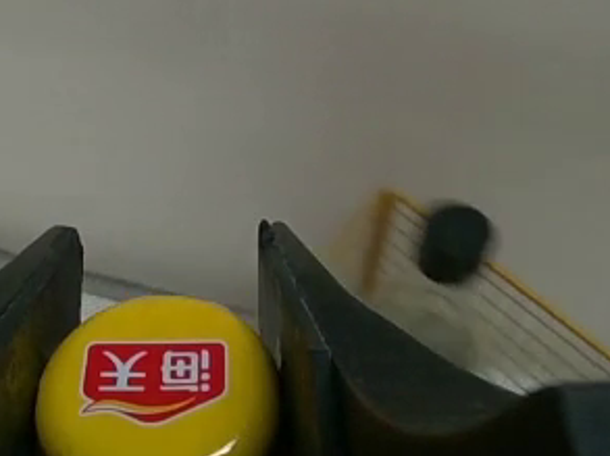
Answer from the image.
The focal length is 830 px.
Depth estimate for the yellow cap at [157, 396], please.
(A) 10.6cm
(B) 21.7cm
A

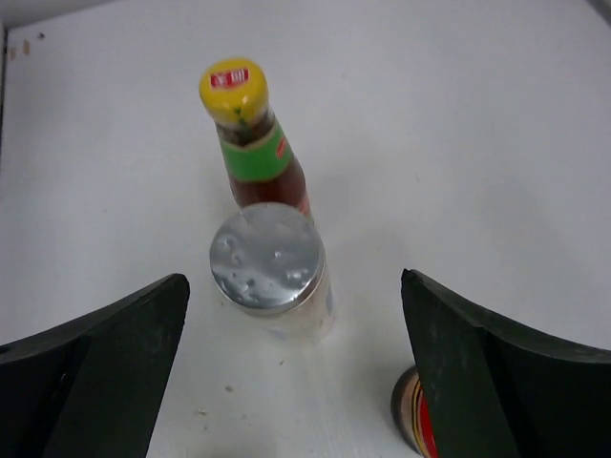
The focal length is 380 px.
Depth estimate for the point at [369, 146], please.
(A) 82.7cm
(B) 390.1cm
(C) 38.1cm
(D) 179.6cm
C

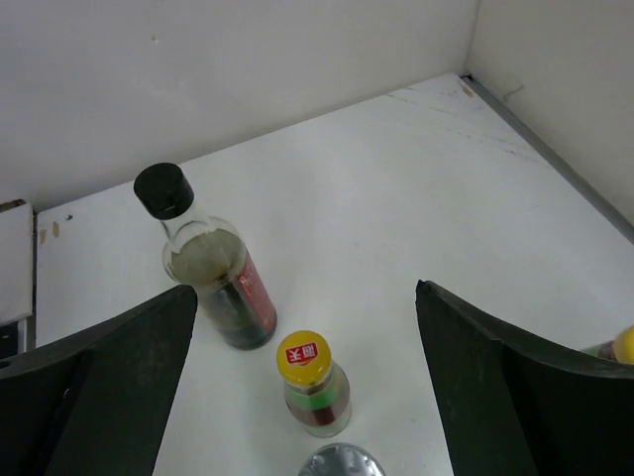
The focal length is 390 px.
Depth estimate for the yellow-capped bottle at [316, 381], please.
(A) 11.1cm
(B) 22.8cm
B

